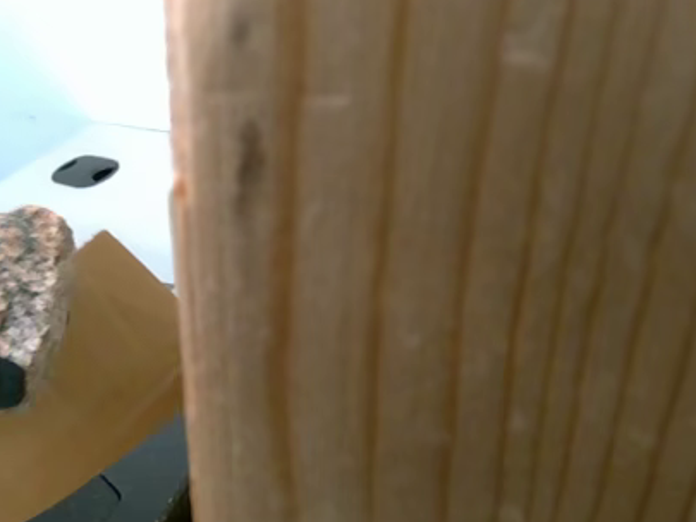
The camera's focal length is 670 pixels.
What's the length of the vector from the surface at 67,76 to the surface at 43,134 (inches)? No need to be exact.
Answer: 5 inches.
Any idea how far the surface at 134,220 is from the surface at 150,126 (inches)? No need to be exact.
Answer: 9 inches.
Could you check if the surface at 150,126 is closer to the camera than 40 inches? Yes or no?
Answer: Yes.
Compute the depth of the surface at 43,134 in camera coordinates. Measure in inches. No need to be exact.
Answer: 37 inches.
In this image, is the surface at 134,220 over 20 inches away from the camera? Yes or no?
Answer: Yes.
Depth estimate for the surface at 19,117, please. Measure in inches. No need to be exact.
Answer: 37 inches.
